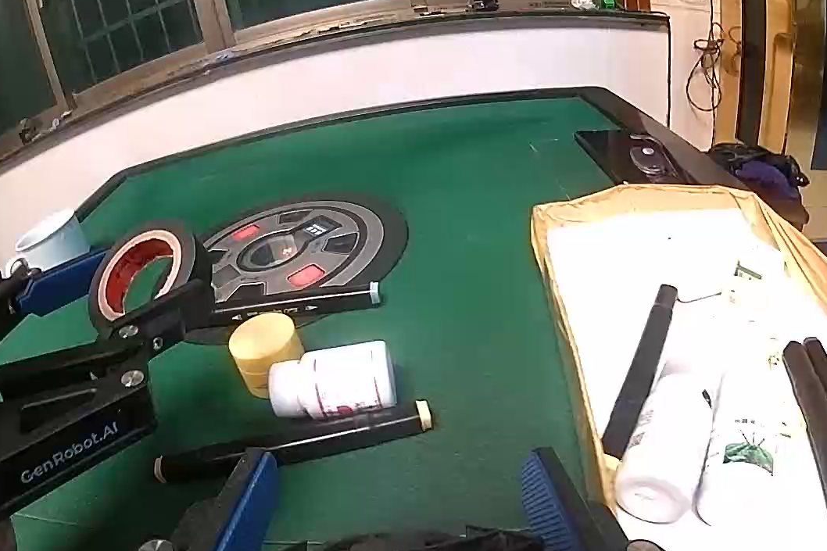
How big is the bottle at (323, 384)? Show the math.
Physical span ≈ 6.4 cm
Opposite edges: (269, 394), (392, 373)
Span in the image = √((392 − 269)² + (394 − 373)²) = 125 px
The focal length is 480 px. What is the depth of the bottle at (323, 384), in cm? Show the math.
Depth = focal length × physical span ÷ span in the image = 480 × 6.4 ÷ 125 = 24.6 cm
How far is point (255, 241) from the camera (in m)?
0.424
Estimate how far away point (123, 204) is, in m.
0.621
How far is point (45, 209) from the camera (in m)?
1.383
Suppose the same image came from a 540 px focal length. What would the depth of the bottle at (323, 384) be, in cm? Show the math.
Depth = focal length × physical span ÷ span in the image = 540 × 6.4 ÷ 125 = 27.6 cm
